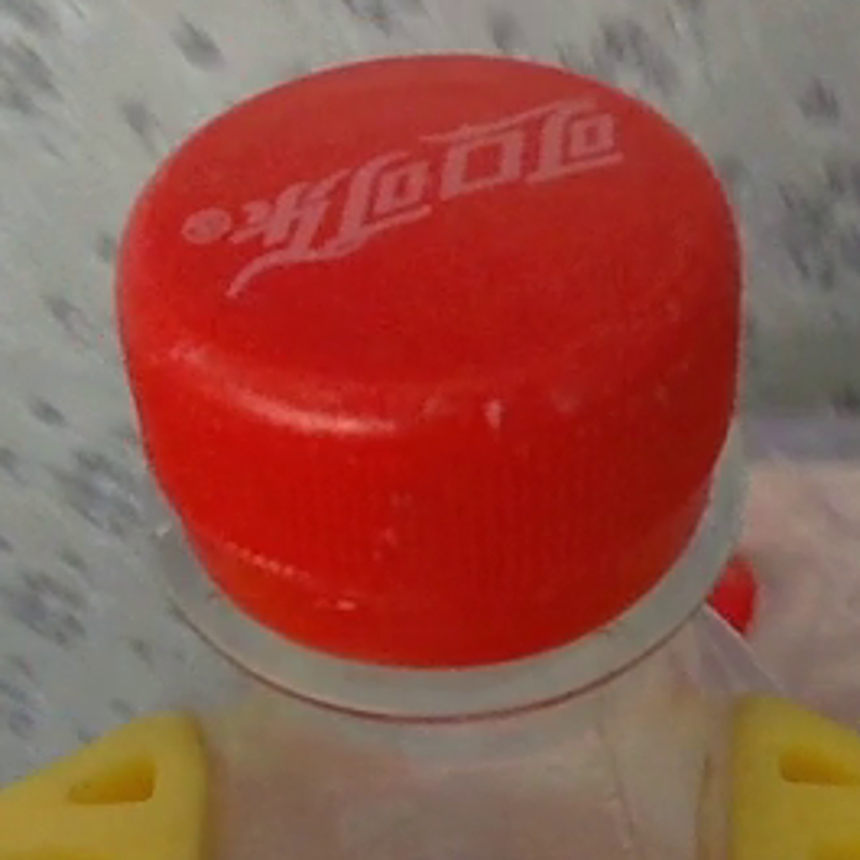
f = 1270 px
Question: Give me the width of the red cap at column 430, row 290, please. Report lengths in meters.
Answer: 0.032

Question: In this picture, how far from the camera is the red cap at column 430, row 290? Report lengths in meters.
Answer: 0.065

